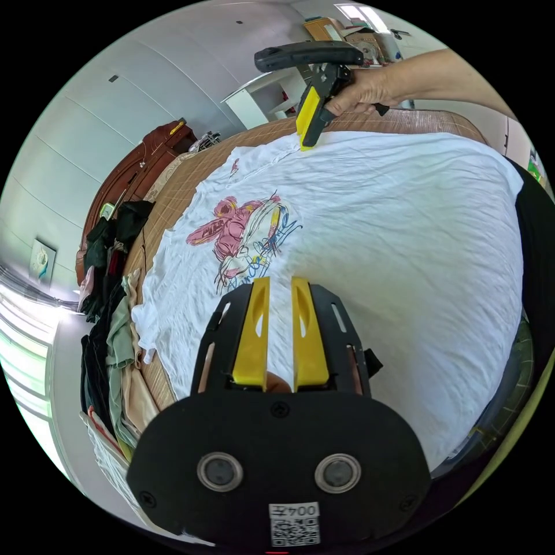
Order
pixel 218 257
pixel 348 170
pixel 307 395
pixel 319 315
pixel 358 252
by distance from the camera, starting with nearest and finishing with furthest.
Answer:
pixel 307 395, pixel 319 315, pixel 358 252, pixel 348 170, pixel 218 257

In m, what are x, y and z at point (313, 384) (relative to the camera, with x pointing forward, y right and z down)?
(0.060, 0.014, 0.042)

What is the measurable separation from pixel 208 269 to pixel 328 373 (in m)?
0.323

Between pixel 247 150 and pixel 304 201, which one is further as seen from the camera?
pixel 247 150

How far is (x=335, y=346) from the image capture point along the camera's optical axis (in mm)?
73

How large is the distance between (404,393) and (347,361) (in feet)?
0.400

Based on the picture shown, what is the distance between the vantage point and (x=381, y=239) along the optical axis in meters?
0.172

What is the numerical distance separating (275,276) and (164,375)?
1.216 feet

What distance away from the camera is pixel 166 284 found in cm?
40.1

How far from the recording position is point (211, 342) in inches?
2.93

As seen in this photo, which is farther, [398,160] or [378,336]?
[398,160]

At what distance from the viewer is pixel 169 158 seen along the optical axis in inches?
54.46

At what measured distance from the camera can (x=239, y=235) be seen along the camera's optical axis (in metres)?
0.321

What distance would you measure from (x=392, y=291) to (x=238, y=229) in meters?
0.298

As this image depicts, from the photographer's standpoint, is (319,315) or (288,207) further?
(288,207)

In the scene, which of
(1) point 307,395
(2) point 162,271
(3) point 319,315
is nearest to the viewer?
(1) point 307,395

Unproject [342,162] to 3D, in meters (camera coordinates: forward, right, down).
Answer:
(0.254, 0.124, -0.238)

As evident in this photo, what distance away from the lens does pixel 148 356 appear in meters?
0.342

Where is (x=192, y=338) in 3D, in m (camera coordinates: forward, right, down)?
(0.285, -0.170, 0.107)

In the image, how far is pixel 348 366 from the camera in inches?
2.53

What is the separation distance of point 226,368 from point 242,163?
1.927 ft

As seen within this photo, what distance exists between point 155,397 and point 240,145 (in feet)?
3.201

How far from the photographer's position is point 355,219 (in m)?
0.202
